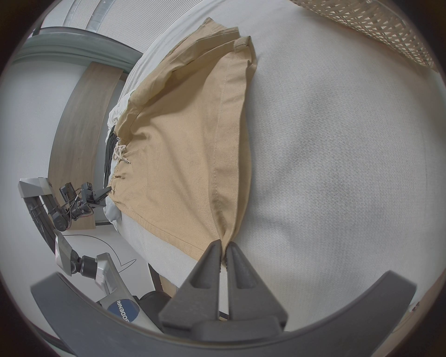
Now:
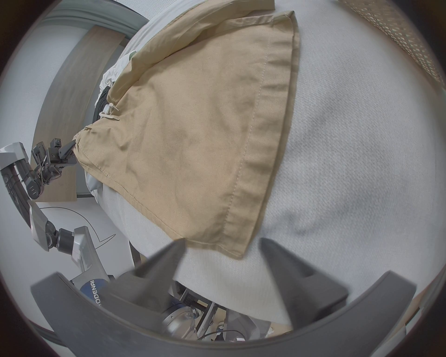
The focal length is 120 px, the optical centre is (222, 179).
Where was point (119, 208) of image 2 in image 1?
[139, 235]
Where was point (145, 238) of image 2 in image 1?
[164, 260]
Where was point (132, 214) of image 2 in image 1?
[151, 241]
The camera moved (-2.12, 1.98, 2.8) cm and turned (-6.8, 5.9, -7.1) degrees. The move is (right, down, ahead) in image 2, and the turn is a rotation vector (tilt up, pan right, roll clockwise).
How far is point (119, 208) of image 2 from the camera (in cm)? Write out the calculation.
Same point in image 1: (139, 235)
Lens distortion: too large to triangulate
Depth: about 21.5 cm
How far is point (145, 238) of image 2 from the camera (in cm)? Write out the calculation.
Same point in image 1: (164, 260)
Lens distortion: too large to triangulate
Depth: about 15.8 cm
